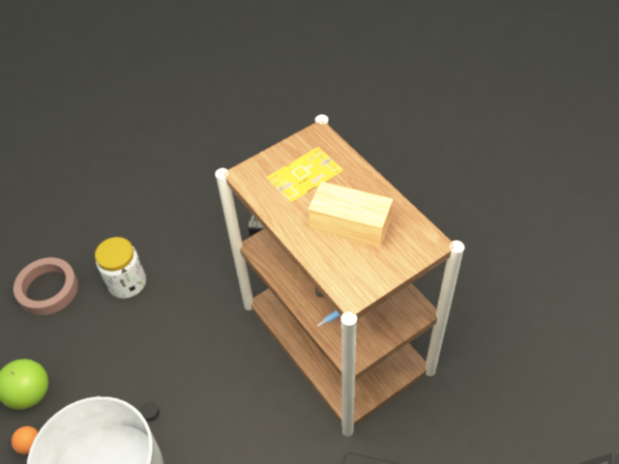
Would you say point (324, 387) is behind the card at (304, 174), depth-wise, from the camera's view?
A. Yes B. No
Answer: A.
What distance separates the ball at (23, 439) from the camera?
A. 1061 millimeters B. 630 millimeters
Answer: A.
Can you tell me whether point (557, 322) or point (349, 36) is closer to the camera?
A. point (349, 36) B. point (557, 322)
Answer: B.
Report the depth value at point (233, 453).
A. 605 millimeters B. 1075 millimeters C. 1910 millimeters
Answer: B.
What's the depth to the cap at (150, 411)?
A. 572 millimeters B. 1105 millimeters
Answer: B.
How far is point (44, 453) from me, looking through this camera?
A. 1026 millimeters B. 1815 millimeters
Answer: A.
Depth to point (316, 206), please.
A. 865 millimeters B. 455 millimeters
Answer: A.
